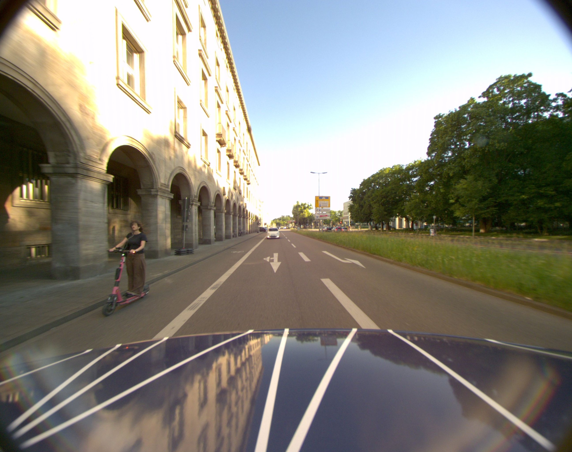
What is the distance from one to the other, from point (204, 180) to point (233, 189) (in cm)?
981

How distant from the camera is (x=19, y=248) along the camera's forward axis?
22.7 ft

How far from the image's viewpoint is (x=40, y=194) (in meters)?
7.85

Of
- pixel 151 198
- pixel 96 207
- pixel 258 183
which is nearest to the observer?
pixel 96 207

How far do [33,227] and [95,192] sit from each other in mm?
3918

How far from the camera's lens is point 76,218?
5.41 metres

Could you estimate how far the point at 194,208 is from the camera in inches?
513

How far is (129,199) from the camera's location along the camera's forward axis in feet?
39.6

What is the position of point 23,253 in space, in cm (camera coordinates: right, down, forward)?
(-918, 86, 700)

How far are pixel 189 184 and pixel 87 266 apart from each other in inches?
298

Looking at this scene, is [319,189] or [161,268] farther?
[319,189]

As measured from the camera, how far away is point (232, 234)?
2425cm

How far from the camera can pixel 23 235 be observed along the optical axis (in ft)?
23.0

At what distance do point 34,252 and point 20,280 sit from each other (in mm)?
2244

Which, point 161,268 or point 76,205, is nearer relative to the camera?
point 76,205

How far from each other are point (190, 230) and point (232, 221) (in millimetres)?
11354

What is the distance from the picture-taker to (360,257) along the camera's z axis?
10094mm

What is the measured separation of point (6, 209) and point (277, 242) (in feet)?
53.2

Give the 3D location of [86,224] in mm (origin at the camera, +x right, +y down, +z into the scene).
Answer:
(-5656, -97, 5650)

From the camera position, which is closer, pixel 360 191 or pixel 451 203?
pixel 451 203

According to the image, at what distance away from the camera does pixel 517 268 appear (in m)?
5.46

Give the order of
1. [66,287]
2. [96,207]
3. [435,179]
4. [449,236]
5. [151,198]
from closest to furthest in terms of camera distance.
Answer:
1. [66,287]
2. [96,207]
3. [151,198]
4. [449,236]
5. [435,179]

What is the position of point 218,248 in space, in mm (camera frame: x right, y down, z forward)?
(-5104, 1483, 14944)
